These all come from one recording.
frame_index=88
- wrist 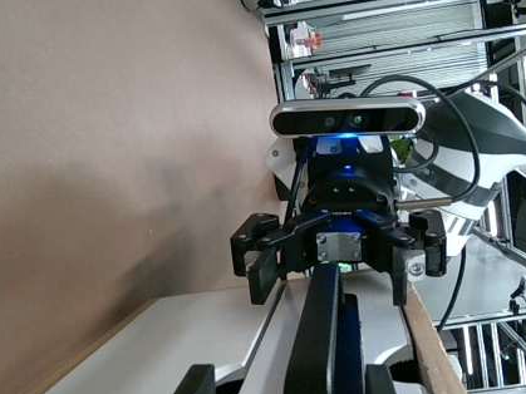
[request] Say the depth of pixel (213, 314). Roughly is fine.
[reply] ~337 mm
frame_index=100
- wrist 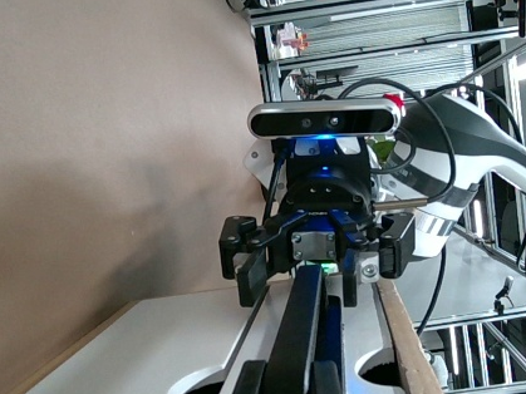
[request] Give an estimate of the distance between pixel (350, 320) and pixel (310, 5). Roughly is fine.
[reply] ~1176 mm
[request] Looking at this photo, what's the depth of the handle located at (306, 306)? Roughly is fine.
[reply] ~182 mm
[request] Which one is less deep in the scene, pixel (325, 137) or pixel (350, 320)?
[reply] pixel (350, 320)
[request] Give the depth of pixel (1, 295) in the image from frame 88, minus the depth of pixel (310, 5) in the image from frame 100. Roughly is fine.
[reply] -1044 mm
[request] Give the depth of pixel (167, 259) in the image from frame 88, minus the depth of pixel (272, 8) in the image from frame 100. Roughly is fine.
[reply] -848 mm
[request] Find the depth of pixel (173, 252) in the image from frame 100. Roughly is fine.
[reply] ~527 mm
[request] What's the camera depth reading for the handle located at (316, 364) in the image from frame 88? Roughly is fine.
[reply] ~146 mm
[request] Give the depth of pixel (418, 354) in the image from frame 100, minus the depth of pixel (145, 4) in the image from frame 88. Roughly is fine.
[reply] -291 mm
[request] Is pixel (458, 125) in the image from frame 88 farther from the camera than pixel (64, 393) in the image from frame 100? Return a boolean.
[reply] true
